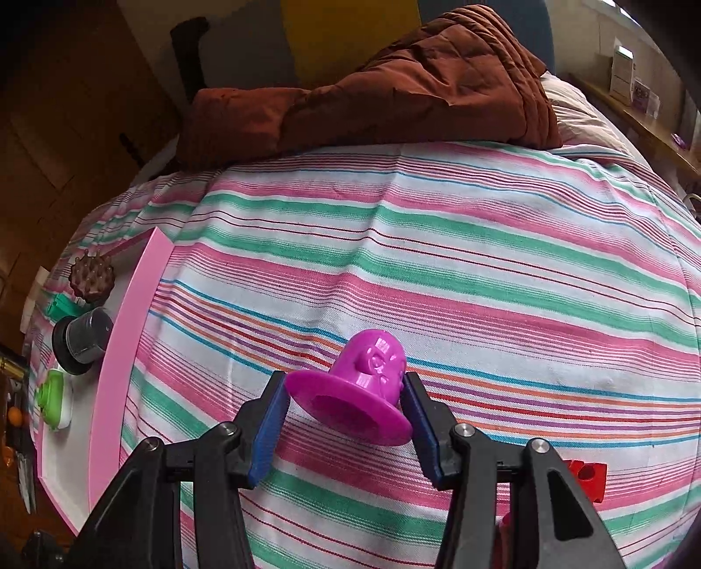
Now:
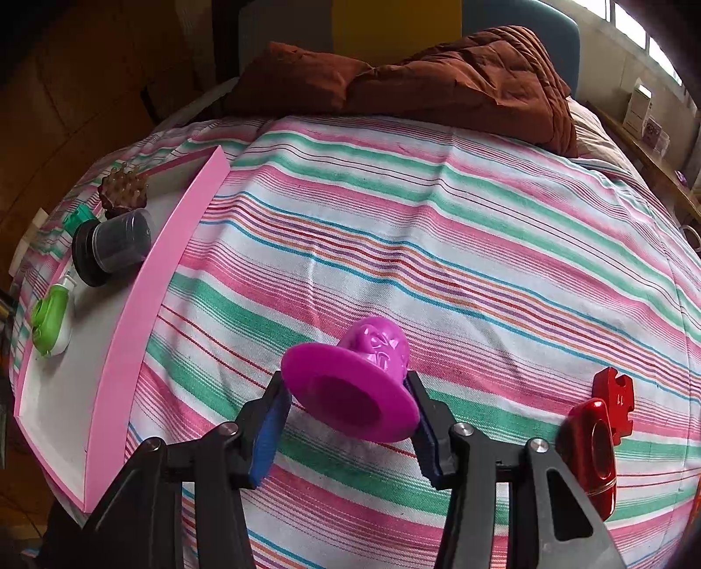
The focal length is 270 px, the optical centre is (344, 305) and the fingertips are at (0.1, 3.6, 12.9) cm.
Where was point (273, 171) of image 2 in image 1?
[204, 249]
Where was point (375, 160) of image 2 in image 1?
[304, 215]
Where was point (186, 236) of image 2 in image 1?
[138, 328]
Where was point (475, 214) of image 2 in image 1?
[411, 270]
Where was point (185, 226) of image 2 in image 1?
[135, 319]
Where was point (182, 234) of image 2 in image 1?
[133, 328]
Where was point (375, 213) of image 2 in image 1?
[292, 292]
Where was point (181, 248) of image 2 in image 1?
[135, 341]
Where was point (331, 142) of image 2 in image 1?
[263, 198]
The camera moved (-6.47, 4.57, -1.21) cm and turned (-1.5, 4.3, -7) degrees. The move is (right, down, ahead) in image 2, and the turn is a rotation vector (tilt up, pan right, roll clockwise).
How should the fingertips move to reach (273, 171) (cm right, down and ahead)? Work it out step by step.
In image 1: (204, 249)
Lens distortion: too large to triangulate
Depth ~ 20.1 cm
Right of the camera ~ -6.0 cm
Down from the camera ~ -11.3 cm
Offset = (right, down, depth) - fingertips = (-6.0, -11.3, 20.1) - (0.1, 3.6, 12.9) = (-6.1, -14.9, 7.2) cm
Between the fingers? no
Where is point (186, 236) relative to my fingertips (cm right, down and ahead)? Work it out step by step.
In image 1: (138, 328)
Lens distortion: too large to triangulate
Depth ~ 17.0 cm
Right of the camera ~ -11.7 cm
Down from the camera ~ -5.1 cm
Offset = (right, down, depth) - fingertips = (-11.7, -5.1, 17.0) - (0.1, 3.6, 12.9) = (-11.8, -8.7, 4.1) cm
Between the fingers? no
